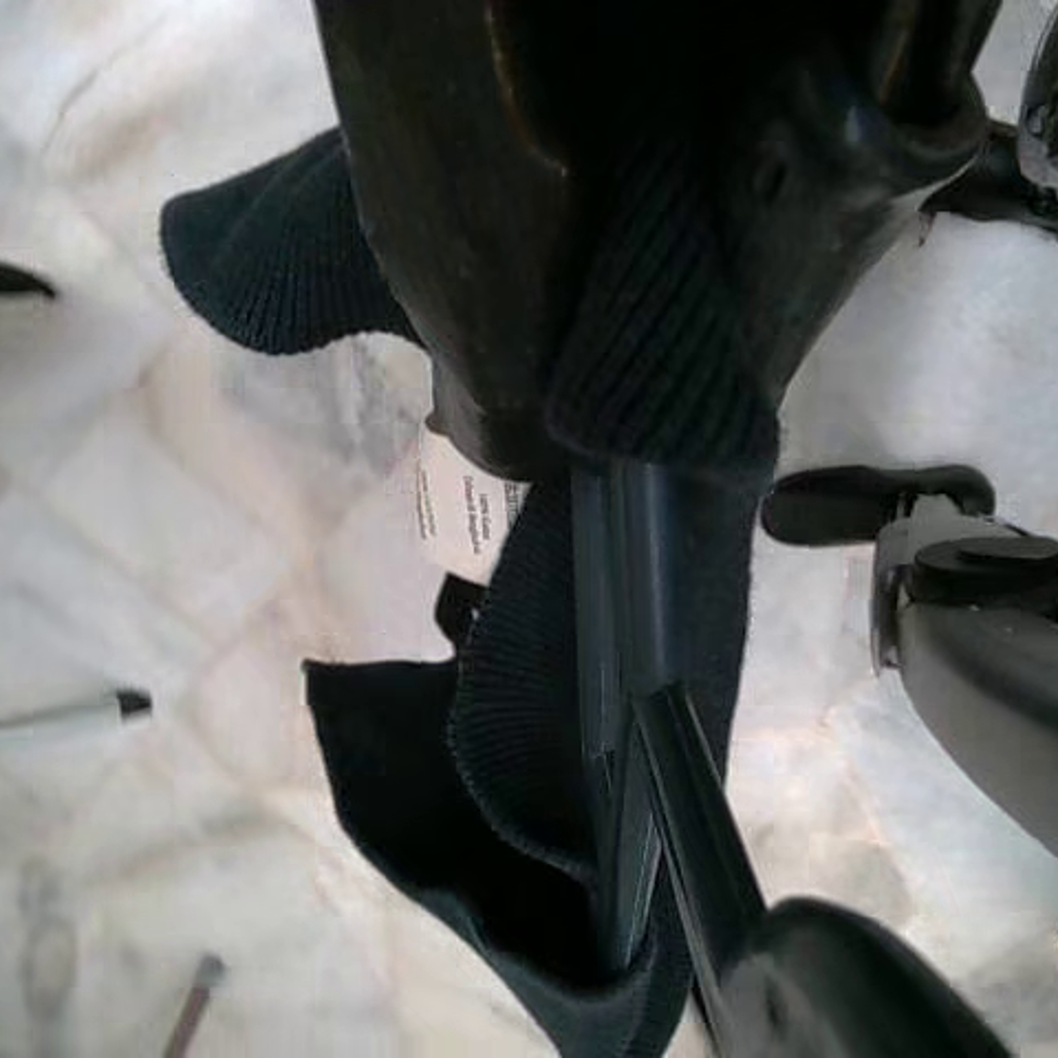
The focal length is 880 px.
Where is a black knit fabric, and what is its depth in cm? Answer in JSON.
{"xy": [270, 258], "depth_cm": 10.7}
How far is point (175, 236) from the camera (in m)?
0.125
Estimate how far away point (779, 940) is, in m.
0.061
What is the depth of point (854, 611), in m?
0.779
